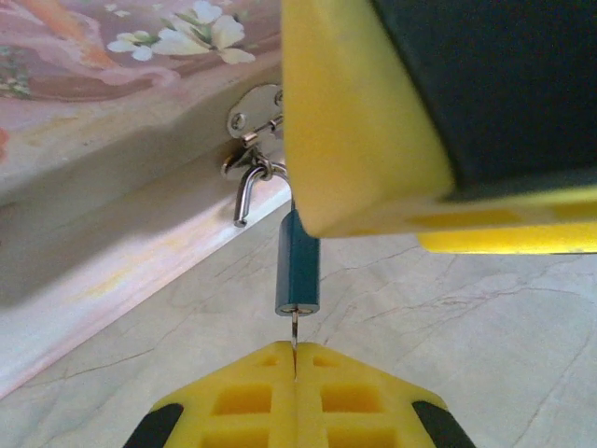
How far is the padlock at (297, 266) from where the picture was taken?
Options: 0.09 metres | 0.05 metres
0.09 metres
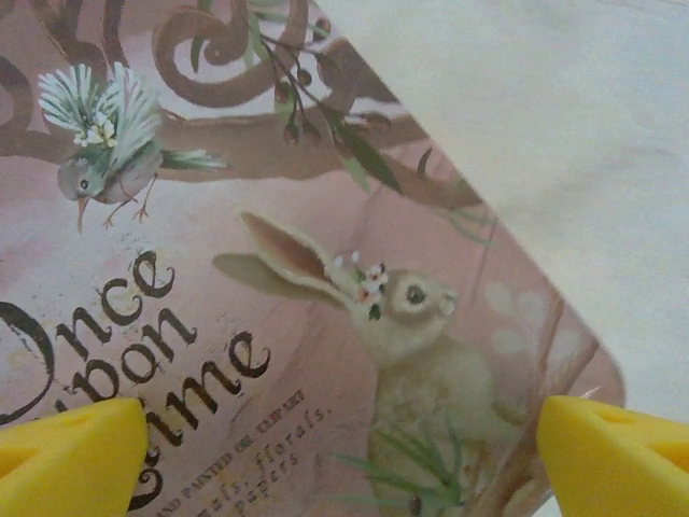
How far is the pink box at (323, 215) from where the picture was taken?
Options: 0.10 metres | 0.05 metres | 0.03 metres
0.10 metres
